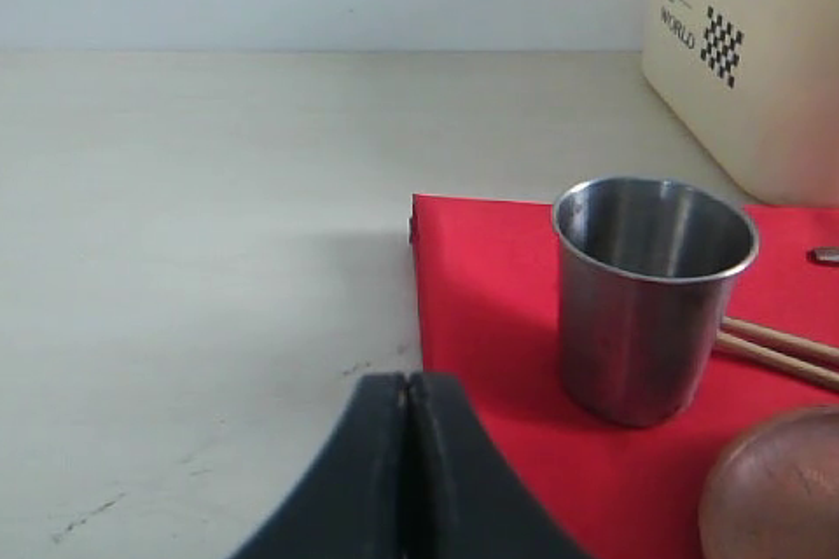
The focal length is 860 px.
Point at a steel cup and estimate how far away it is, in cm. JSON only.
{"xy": [654, 290], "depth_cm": 30.1}
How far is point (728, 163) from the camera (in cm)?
51.4
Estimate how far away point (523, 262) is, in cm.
42.3
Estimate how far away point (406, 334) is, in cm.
39.3
